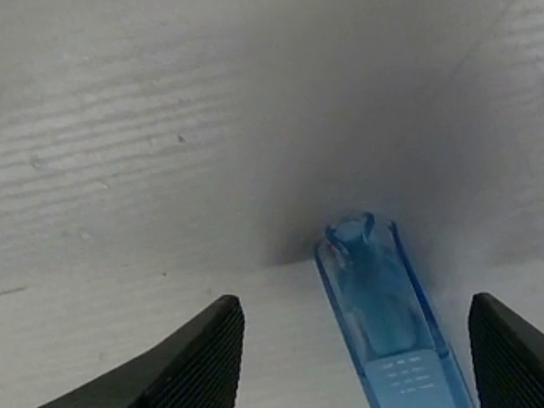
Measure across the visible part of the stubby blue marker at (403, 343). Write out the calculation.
Real size ≈ 2.3 cm
Opposite edges: (354, 363), (438, 329)
Size in the image = √((438 - 354)² + (363 - 329)²) = 91 px
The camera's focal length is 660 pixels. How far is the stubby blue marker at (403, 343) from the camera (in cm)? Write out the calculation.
Depth = focal length × real size / size in the image = 660 × 2.3 / 91 = 16.7 cm
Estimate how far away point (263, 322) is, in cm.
17.2
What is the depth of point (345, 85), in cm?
13.8
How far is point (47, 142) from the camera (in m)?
0.145
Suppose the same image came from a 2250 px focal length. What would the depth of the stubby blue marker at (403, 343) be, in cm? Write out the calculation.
Depth = focal length × real size / size in the image = 2250 × 2.3 / 91 = 56.9 cm
